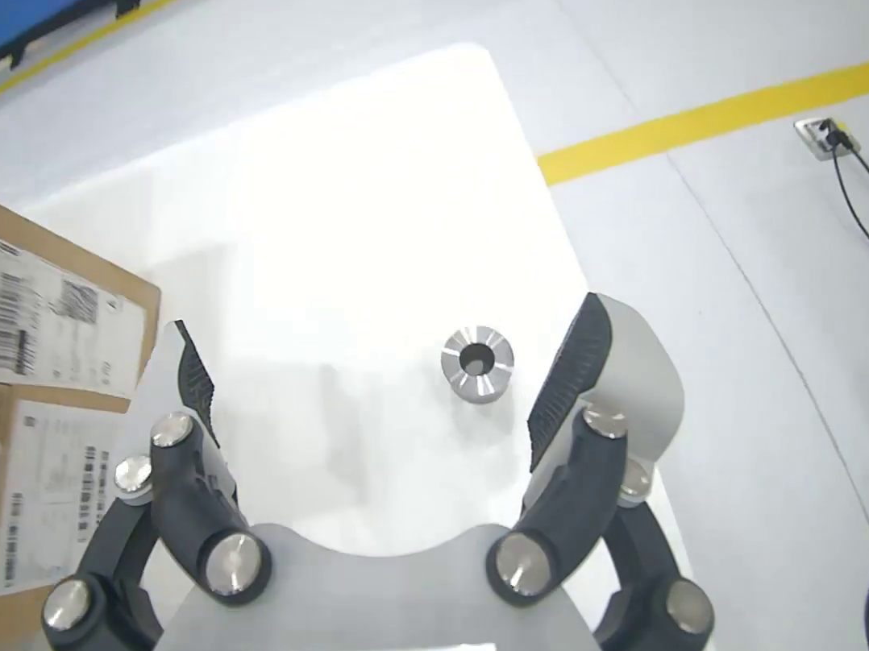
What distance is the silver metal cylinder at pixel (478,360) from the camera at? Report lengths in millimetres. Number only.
219
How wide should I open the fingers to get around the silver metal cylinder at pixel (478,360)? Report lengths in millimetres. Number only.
39
